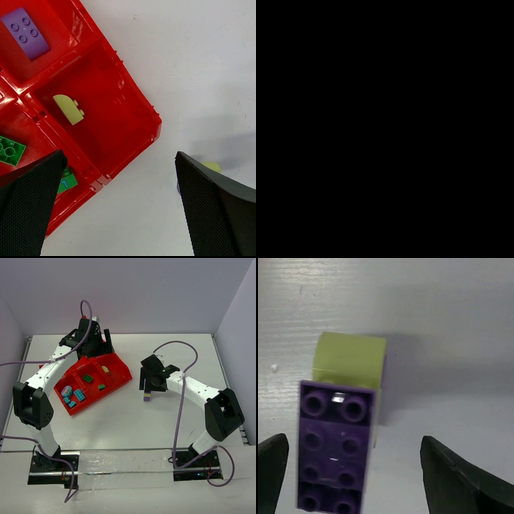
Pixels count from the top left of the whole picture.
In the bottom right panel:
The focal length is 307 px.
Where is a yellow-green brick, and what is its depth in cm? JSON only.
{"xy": [351, 360], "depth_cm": 14.3}
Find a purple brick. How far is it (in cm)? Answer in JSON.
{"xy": [334, 450], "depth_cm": 13.4}
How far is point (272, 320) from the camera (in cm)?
20.9
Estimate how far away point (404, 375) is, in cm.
21.2
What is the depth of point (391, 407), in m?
0.22
